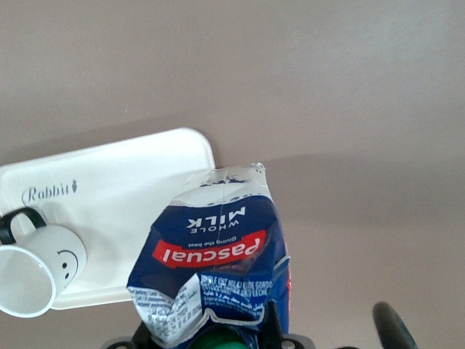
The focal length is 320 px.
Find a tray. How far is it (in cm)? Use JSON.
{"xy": [104, 191], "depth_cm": 42.8}
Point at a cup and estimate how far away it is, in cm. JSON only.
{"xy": [25, 273], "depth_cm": 43.3}
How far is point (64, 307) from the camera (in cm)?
48.1
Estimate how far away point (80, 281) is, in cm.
47.2
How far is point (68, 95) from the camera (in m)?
0.401
